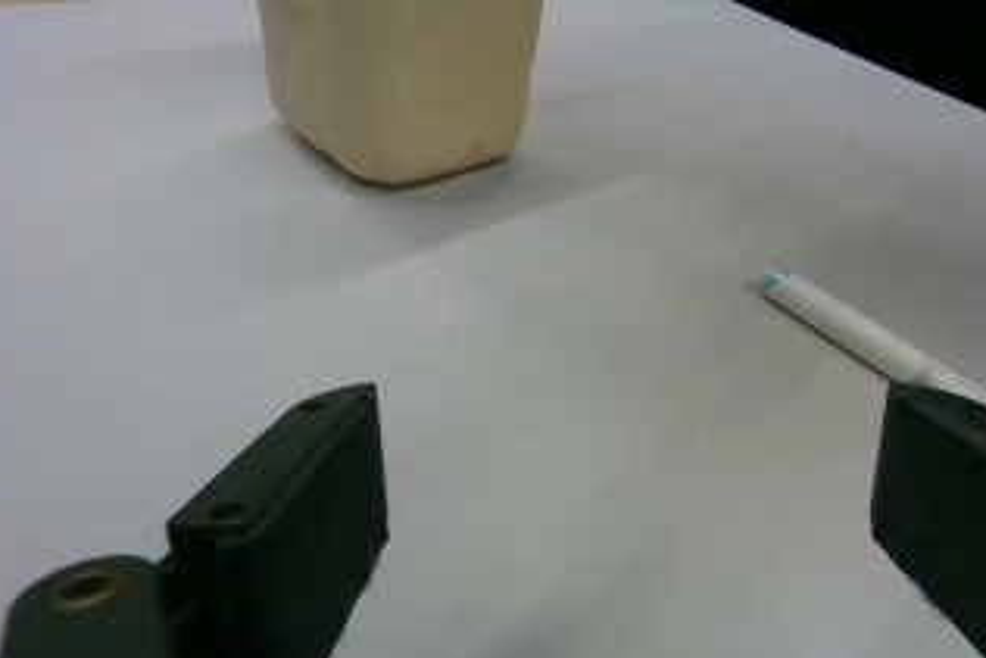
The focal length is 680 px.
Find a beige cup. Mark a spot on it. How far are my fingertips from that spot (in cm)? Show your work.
Where the fingertips would meet: pixel (634, 419), depth ≈ 11.4 cm
Beige cup: pixel (400, 73), depth ≈ 22.1 cm
Forward = object depth - fingertip depth = 22.1 - 11.4 = 10.7 cm
Right of the fingertips ≈ -6.7 cm
Down from the fingertips ≈ -10.6 cm
Straight-line distance = sqrt(forward^2 + right^2 + down^2) = sqrt(10.7^2 + (-6.7)^2 + (-10.6)^2) = 16.5 cm
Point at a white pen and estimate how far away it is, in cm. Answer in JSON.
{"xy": [828, 316], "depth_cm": 23.7}
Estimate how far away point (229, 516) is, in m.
0.066
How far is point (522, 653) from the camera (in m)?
0.140
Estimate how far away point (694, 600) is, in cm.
15.6
